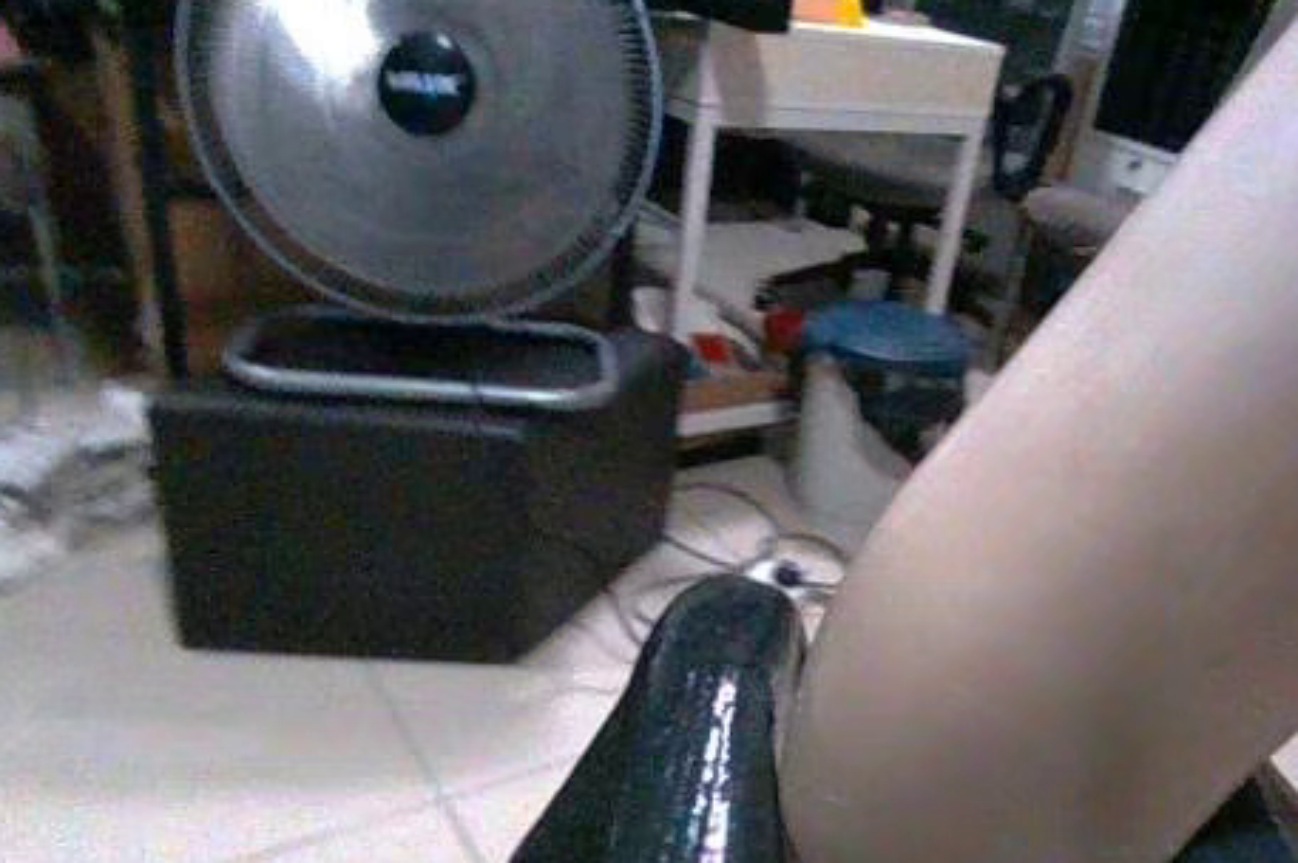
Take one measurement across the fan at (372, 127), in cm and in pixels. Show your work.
Real size ≈ 40.1 cm
Opposite edges: (191, 127), (657, 127)
Size in the image = 657 - 191 = 466 px
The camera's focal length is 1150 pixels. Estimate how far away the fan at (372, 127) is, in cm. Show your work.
Depth = focal length · real size / size in the image = 1150 · 40.1 / 466 = 99.0 cm
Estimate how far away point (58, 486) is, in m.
1.252
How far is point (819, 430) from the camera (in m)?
1.476
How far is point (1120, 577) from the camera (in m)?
0.055
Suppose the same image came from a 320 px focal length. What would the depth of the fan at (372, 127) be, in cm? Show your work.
Depth = focal length · real size / size in the image = 320 · 40.1 / 466 = 27.5 cm
